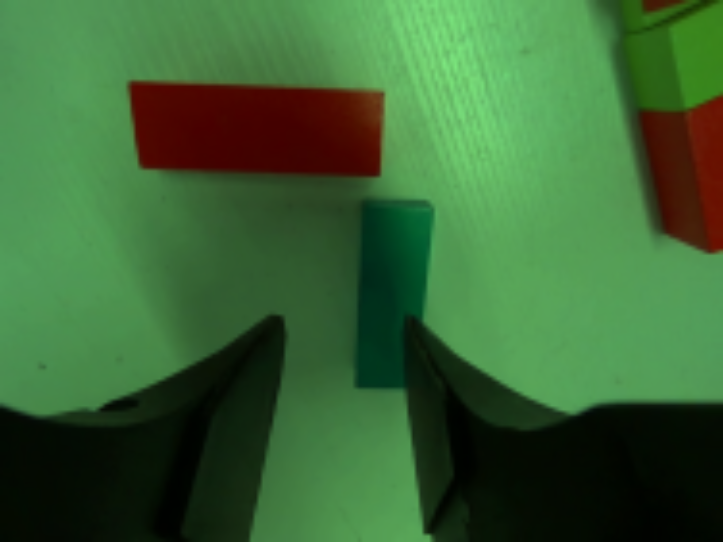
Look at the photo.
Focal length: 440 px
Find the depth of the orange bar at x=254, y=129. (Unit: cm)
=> 13.3 cm
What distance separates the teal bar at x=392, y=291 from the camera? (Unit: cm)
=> 16.5 cm
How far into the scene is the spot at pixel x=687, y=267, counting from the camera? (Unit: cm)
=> 17.4 cm
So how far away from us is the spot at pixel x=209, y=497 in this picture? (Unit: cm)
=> 8.0 cm
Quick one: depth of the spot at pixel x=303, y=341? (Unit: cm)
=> 18.6 cm
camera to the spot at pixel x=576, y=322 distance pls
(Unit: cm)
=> 18.3 cm
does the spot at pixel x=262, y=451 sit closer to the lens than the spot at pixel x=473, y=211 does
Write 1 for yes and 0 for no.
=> 1
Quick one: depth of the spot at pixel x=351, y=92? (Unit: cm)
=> 13.0 cm
